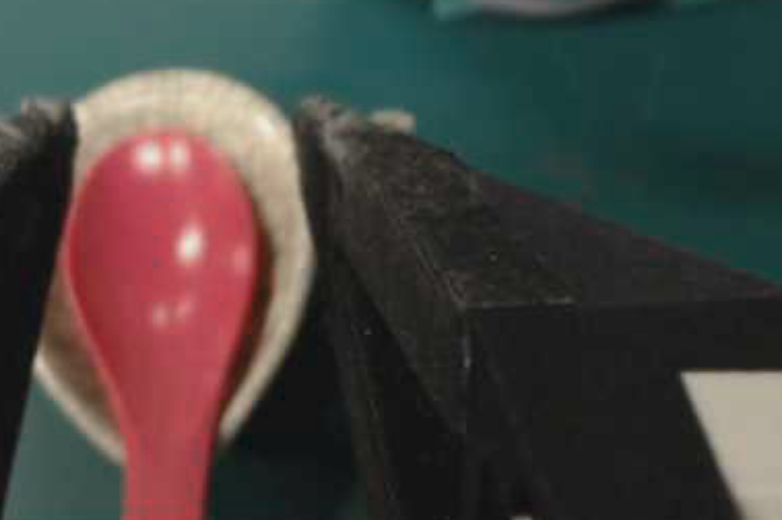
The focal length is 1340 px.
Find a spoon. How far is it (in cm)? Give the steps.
Position in the image: (161, 244)
Endpoints: (92, 349), (251, 312)
Size in pixels = sqrt((251 - 92)^2 + (349 - 312)^2) = 163 px
True size: about 2.9 cm
Depth = focal length * true size / size in pixels = 1340 * 2.9 / 163 = 23.8 cm
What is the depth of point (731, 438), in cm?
7.7
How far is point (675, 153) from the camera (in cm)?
27.9
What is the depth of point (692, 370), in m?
0.08
